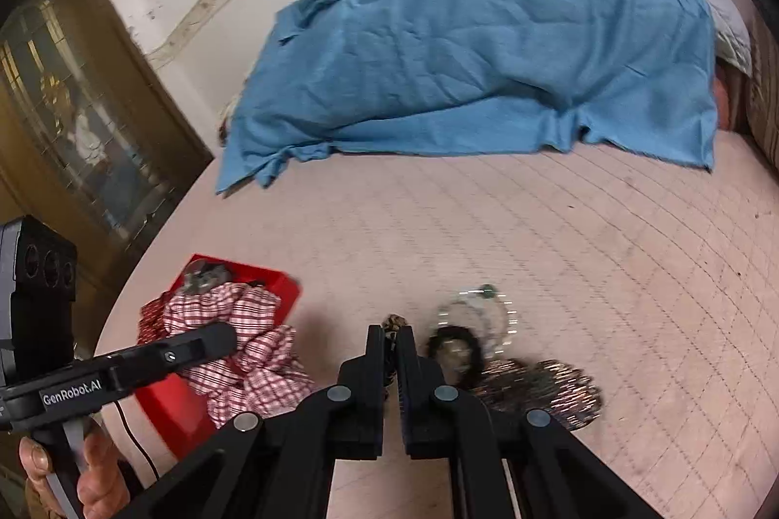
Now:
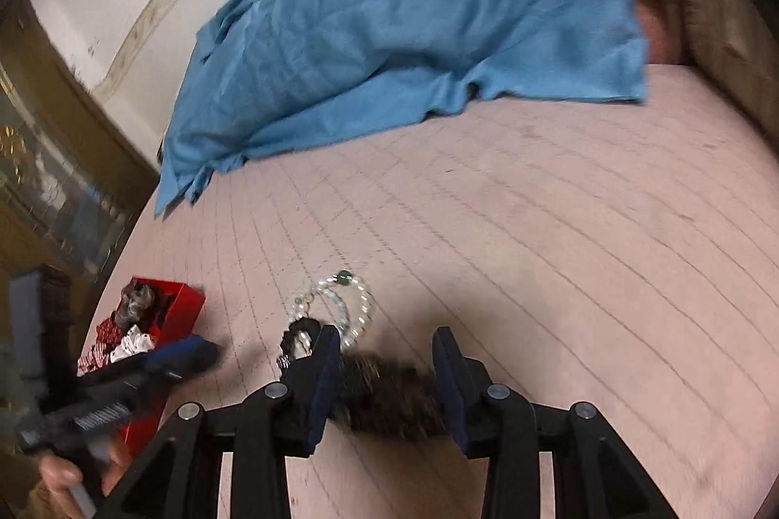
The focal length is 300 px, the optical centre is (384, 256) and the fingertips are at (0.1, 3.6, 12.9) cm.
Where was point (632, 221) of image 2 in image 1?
[705, 273]
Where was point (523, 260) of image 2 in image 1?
[637, 295]
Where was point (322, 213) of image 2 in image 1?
[448, 224]
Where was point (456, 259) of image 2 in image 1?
[585, 286]
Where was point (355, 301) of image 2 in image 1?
[500, 314]
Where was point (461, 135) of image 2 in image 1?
[574, 174]
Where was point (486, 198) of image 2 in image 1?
[604, 237]
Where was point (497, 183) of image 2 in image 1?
[611, 226]
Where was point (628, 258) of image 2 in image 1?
[703, 302]
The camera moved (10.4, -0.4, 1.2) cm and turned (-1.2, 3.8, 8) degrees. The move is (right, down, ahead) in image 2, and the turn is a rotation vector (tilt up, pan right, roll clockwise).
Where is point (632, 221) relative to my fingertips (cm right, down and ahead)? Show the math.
In image 1: (705, 273)
Lens distortion: too large to triangulate
Depth by eye: about 15.4 cm
Right of the camera: about 17.1 cm
Down from the camera: about -2.4 cm
From the fingertips = (right, down, depth) - fingertips = (17.1, -2.4, 15.4) - (0.1, 3.6, 12.9) = (17.0, -6.0, 2.5) cm
If I closed now, would that point be between the fingertips? no
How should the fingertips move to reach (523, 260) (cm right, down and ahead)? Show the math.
In image 1: (637, 295)
Lens distortion: too large to triangulate
Depth by eye: about 18.0 cm
Right of the camera: about 9.0 cm
Down from the camera: about 0.2 cm
From the fingertips = (right, down, depth) - fingertips = (9.0, 0.2, 18.0) - (0.1, 3.6, 12.9) = (8.9, -3.4, 5.1) cm
If I closed now, would that point be between the fingertips? no
